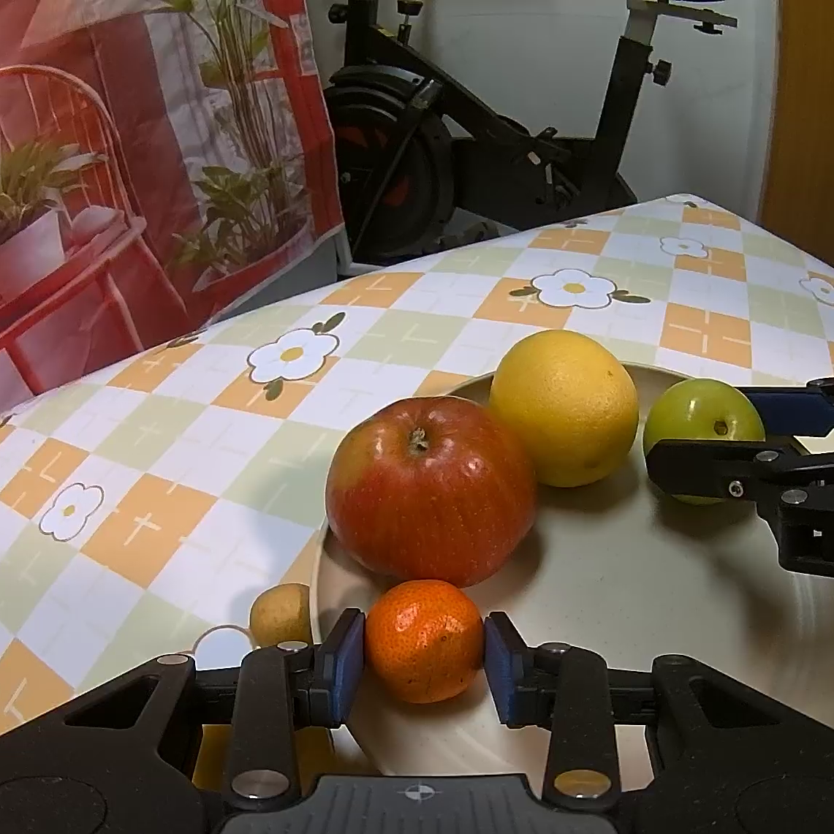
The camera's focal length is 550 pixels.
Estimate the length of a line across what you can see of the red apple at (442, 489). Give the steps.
True size ~ 6.5 cm
Edge pixels: (328, 476), (535, 501)
Size in pixels = sqrt((535 - 328)**2 + (501 - 476)**2) = 209 px
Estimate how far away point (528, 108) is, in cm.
106.0
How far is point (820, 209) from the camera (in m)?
0.510
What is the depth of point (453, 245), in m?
1.258
